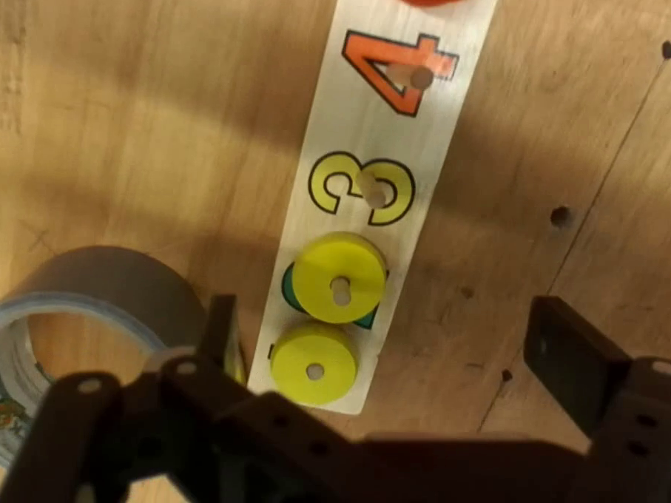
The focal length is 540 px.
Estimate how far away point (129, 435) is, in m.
0.110
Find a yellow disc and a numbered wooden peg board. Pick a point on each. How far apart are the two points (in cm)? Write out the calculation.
Yellow disc: at (296, 374), depth ~ 23.1 cm
Numbered wooden peg board: at (376, 134), depth ~ 21.3 cm
Difference in the image plane ~ 10.4 cm
Depth difference = 23.1 - 21.3 = 1.8 cm
Total distance = sqrt(difference in the image plane**2 + depth difference**2) = sqrt(10.4**2 + 1.8**2) = 10.6 cm
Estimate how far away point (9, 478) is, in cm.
8.4
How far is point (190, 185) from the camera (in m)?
0.223
